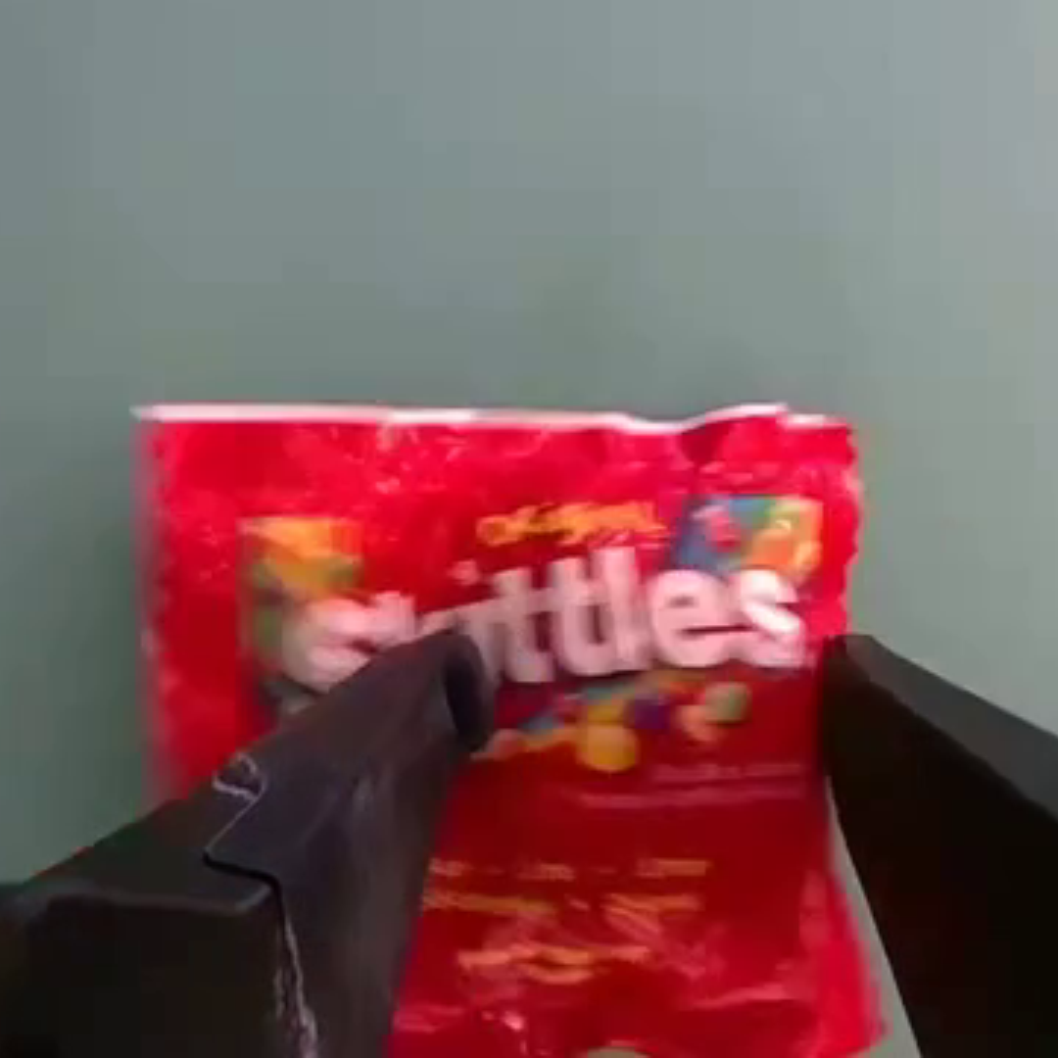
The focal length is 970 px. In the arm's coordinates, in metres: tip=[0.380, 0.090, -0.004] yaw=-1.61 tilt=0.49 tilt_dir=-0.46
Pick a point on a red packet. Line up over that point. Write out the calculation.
Red packet: pixel (504, 636)
Spot straight below the gripper: (655, 697)
Gap right in the image ≈ -0.019 m
Gap up in the image ≈ 0.007 m
Image right, in the arm's axes = (cos(yaw), sin(yaw)) = (cos(-1.61), sin(-1.61)) = (-0.039, -0.999)
Image up, in the arm's axes = (-sin(yaw), cos(yaw)) = (0.999, -0.039)
Move = gap right * image right + gap up * image up = -0.019 * (-0.039, -0.999) + 0.007 * (0.999, -0.039) = (0.008, 0.019) m
Target = tip + move = (0.380, 0.090) + (0.008, 0.019) = (0.388, 0.109) m
Distance to move = sqrt(0.008^2 + 0.019^2) = 0.021 m
Lined up to begin with (within 0.02 m)? 0.021 >= 0.02, so no
